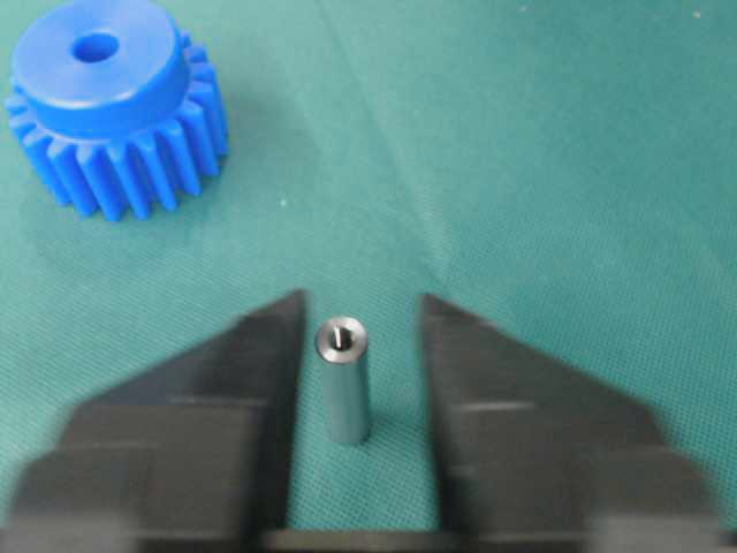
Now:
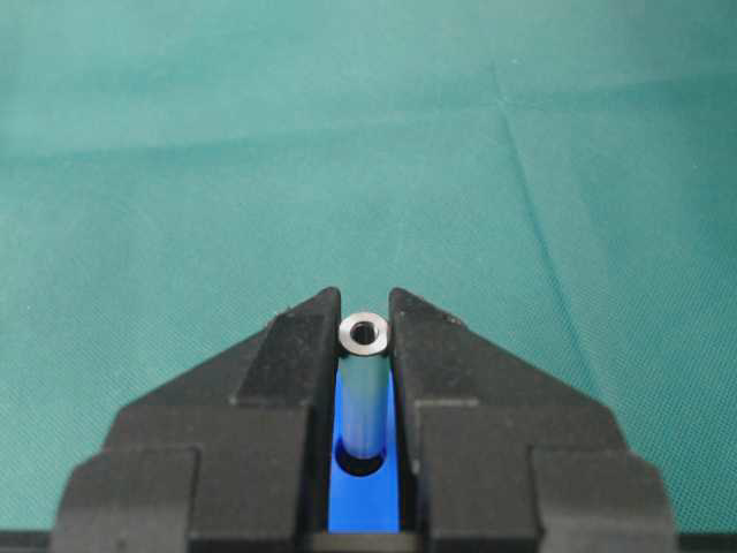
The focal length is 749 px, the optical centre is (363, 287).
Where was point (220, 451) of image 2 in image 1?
on the gripper
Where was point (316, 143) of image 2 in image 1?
out of view
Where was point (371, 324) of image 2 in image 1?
moved
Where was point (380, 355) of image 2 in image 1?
moved
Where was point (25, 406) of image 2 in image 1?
out of view
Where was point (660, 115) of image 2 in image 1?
out of view
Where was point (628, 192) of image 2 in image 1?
out of view
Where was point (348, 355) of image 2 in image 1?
moved
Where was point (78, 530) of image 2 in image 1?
on the gripper
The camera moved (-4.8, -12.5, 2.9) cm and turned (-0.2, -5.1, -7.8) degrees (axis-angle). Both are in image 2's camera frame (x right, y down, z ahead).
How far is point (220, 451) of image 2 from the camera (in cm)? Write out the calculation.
Same point in image 1: it moves with the camera, so can't triangulate
Depth ≈ 8.4 cm
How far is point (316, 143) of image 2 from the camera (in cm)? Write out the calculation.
Same point in image 1: out of view, so can't triangulate
Depth ≈ 31.5 cm
